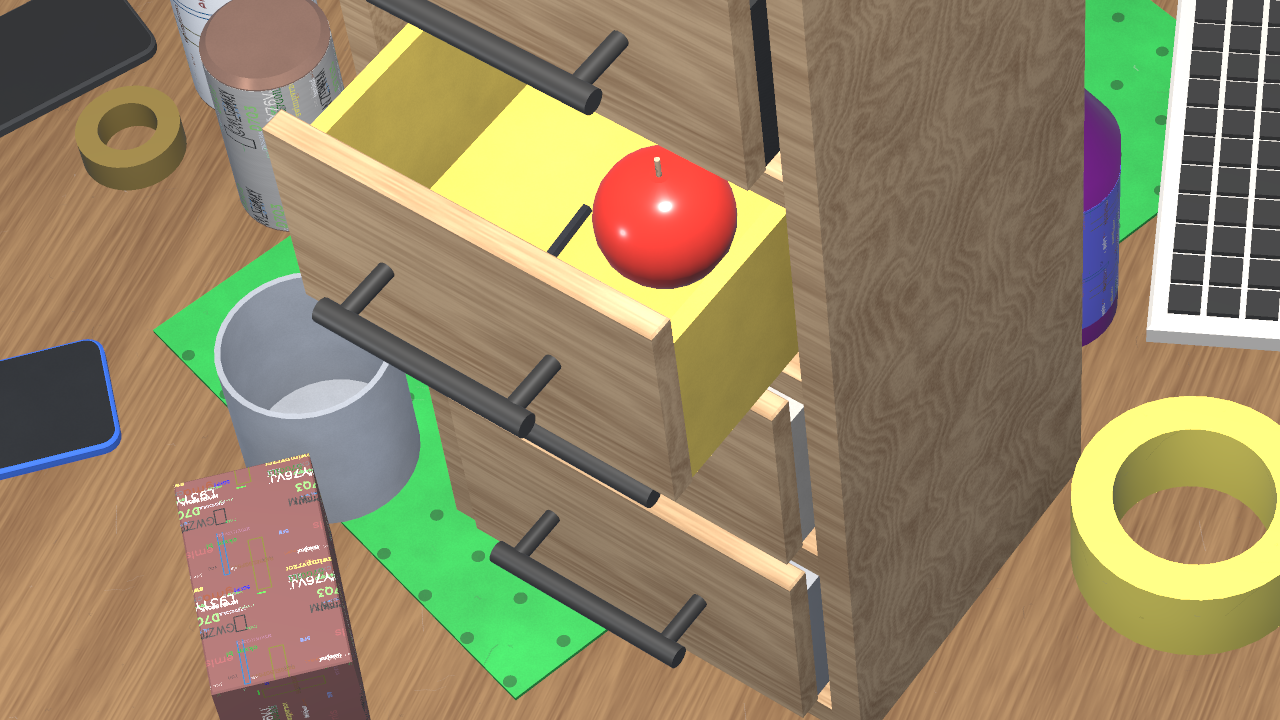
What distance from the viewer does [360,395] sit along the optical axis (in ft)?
5.83

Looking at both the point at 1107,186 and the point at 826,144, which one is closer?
the point at 826,144

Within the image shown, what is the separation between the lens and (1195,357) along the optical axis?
1.86 meters

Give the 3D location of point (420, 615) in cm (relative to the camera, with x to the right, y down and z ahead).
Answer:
(-10.6, 12.3, 181.0)

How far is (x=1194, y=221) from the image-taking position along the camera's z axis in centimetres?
188.8

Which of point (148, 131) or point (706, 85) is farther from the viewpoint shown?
point (148, 131)

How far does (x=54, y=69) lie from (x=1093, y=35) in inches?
21.88

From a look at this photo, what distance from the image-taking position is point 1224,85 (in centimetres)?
194.1

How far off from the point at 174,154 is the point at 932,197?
596 millimetres

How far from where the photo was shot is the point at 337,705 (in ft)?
5.71

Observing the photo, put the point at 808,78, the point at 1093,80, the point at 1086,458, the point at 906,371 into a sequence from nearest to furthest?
the point at 808,78 < the point at 906,371 < the point at 1086,458 < the point at 1093,80

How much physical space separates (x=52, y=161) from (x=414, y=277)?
1.813 feet

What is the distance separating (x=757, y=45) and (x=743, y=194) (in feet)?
0.70

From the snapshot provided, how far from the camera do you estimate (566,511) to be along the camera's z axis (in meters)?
1.73

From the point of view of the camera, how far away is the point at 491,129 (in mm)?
1618

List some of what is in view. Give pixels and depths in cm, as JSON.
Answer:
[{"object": "can", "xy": [263, 80], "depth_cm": 185.6}]

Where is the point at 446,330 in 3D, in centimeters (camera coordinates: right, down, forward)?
(-7.8, -1.2, 151.5)

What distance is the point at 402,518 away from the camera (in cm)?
184.2
